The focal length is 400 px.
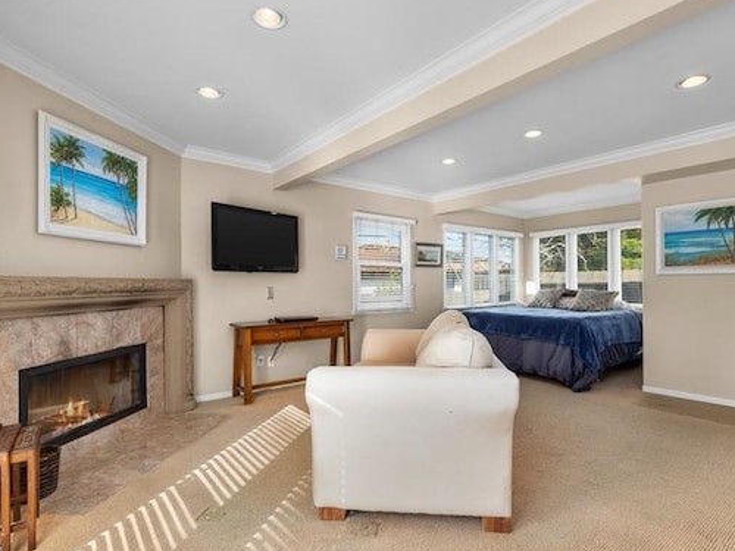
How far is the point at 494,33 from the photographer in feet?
6.41

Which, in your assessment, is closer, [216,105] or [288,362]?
[216,105]

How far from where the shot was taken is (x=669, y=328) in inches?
147

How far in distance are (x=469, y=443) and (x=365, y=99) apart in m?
2.22

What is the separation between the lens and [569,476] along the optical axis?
7.17 ft

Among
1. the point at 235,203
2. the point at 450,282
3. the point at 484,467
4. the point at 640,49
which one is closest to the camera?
the point at 484,467

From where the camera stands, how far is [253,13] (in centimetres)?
189

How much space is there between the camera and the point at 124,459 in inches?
102

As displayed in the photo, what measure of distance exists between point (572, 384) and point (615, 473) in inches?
74.7

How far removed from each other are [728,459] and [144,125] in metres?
4.70

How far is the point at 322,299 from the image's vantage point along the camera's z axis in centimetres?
456

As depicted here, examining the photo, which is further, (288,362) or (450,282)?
(450,282)

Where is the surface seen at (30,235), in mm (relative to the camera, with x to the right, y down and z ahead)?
(-1958, -228, 2392)

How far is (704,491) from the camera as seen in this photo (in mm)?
1998

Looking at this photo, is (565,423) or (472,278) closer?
(565,423)

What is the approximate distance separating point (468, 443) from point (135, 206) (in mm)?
3010

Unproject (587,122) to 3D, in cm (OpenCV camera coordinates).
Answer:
(169, -117, 299)

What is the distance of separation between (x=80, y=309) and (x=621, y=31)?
332cm

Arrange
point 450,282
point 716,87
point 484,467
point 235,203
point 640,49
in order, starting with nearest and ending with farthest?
1. point 484,467
2. point 640,49
3. point 716,87
4. point 235,203
5. point 450,282

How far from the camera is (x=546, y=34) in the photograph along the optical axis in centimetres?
181

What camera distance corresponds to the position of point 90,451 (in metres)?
2.68

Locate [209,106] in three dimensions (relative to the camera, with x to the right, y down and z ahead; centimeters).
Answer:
(-112, -120, 289)

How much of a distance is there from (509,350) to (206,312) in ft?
11.3
